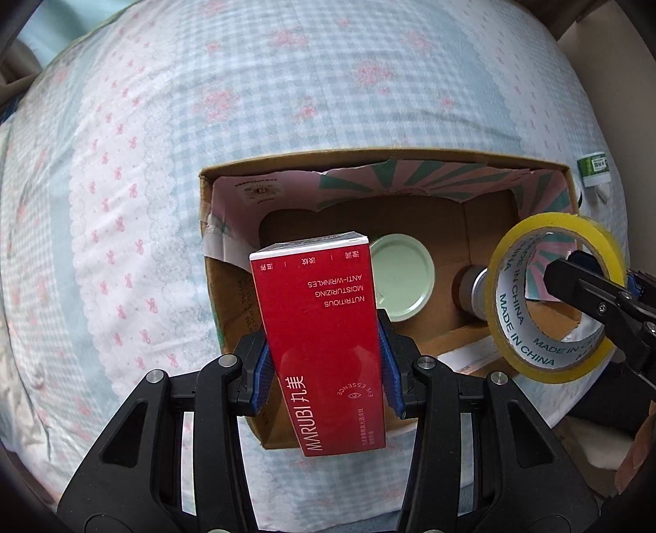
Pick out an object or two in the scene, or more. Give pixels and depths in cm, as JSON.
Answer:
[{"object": "red carton", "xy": [324, 345], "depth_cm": 8.4}, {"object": "pale green lid", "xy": [404, 277], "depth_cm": 19.0}, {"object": "open cardboard box", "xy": [230, 181], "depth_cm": 13.1}]

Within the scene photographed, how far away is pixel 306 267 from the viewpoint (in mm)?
81

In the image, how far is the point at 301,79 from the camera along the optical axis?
8.60 inches

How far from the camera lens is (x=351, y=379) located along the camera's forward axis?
0.283 ft

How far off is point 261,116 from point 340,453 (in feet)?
0.88

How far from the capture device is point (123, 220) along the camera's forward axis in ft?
0.66

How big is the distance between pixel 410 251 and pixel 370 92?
0.17 m

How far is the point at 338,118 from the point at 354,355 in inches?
8.51

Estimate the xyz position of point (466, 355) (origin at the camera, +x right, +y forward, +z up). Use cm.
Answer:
(11.8, 17.8, -8.9)

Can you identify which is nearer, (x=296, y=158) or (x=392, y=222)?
(x=296, y=158)

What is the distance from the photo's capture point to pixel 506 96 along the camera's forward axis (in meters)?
0.25

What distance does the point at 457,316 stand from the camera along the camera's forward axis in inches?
9.23

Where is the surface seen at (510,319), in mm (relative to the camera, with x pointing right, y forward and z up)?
(130, 141, -49)

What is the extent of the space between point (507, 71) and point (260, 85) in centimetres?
37.8

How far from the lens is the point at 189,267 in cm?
20.9

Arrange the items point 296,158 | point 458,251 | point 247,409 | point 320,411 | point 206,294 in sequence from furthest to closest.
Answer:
point 458,251 → point 206,294 → point 296,158 → point 320,411 → point 247,409

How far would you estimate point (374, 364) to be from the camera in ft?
0.28

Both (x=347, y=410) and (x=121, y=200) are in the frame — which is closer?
(x=347, y=410)
